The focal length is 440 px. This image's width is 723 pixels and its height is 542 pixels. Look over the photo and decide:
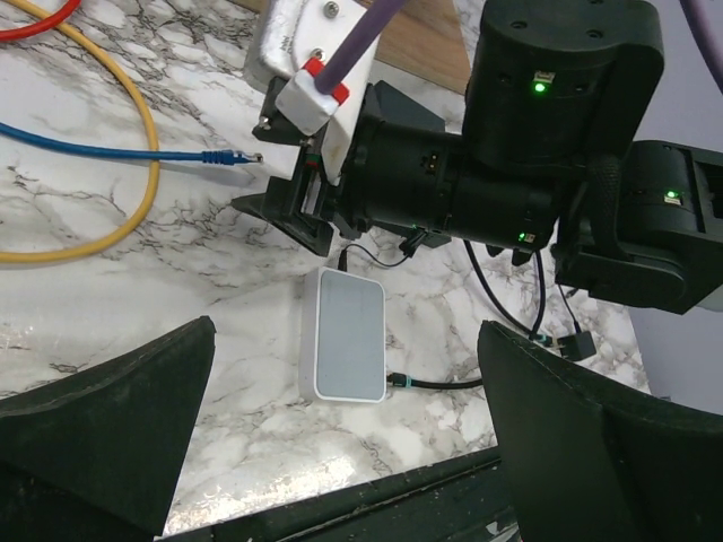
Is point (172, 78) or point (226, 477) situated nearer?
point (226, 477)

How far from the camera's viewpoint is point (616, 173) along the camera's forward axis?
191 mm

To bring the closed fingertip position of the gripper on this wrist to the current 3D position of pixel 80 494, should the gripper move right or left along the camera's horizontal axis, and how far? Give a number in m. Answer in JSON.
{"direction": "left", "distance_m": 0.046}

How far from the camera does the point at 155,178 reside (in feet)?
1.004

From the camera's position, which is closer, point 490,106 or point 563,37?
point 563,37

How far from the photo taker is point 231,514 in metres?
0.283

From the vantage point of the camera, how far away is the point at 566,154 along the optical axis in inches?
7.63

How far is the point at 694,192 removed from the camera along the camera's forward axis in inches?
7.98

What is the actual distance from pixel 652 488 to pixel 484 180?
178mm

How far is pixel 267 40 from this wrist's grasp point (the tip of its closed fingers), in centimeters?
10.8

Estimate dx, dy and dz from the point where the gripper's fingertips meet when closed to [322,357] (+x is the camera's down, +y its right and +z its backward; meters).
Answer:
(0.042, -0.025, -0.183)

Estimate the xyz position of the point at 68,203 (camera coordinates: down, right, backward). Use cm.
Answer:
(-4.5, -18.4, -27.2)

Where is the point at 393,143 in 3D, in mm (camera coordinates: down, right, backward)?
(-69, 15, -230)

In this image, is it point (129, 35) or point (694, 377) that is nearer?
point (129, 35)

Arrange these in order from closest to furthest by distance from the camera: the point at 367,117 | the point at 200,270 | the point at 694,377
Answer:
the point at 367,117 < the point at 200,270 < the point at 694,377

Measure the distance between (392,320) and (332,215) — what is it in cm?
20.4

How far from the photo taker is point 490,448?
0.456m

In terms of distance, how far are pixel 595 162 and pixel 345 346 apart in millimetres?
221

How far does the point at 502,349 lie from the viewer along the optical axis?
0.415ft

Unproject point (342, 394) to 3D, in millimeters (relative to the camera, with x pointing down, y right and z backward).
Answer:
(89, -16, -334)

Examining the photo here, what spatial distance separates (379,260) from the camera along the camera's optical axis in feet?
1.397

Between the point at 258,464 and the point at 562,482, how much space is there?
0.257 meters

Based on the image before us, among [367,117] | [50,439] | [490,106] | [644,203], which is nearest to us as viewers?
[50,439]

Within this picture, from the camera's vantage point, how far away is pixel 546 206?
0.217 metres

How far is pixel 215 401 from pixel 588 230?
24.7 centimetres

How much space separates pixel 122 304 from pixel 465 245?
340 mm

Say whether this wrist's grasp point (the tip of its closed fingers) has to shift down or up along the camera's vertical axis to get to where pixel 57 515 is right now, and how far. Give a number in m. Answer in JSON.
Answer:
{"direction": "down", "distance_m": 0.022}
